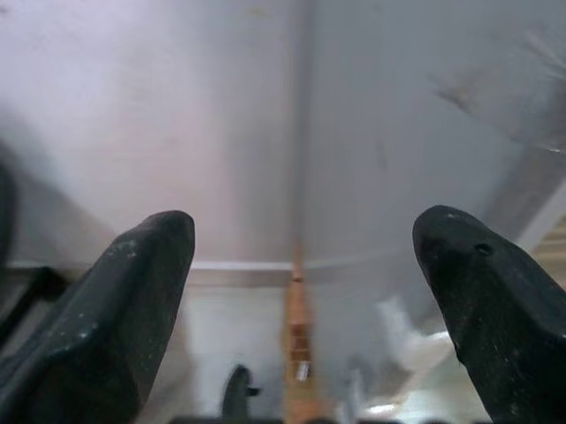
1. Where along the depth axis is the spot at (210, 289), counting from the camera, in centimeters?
I'd estimate 93.6 centimeters.
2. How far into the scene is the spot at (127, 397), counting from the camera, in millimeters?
66 millimeters or so.
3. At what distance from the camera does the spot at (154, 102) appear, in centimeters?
It's 57.9 centimeters away.
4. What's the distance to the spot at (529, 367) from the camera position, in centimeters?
6.1 centimeters.
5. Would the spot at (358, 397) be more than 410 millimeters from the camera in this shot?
nope
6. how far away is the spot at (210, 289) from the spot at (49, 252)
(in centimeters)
Roughly 38.8 centimeters.
